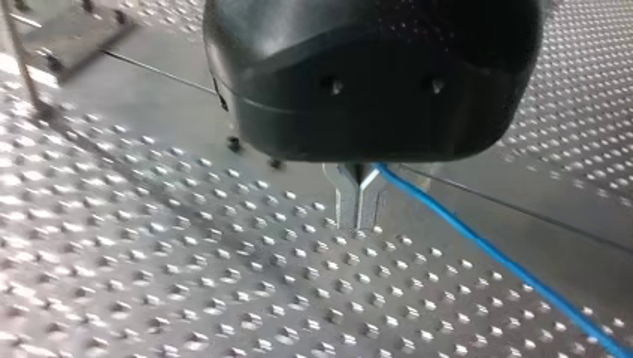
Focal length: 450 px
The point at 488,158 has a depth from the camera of 36.8 cm.
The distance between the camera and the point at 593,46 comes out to 56.4 cm.
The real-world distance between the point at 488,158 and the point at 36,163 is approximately 32.0 cm.
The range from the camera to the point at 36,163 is 27.1 cm.
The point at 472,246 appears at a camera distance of 30.1 cm.
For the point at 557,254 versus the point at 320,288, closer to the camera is the point at 320,288.
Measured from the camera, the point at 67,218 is 25.1 cm away.
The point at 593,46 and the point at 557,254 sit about 37.7 cm from each other.
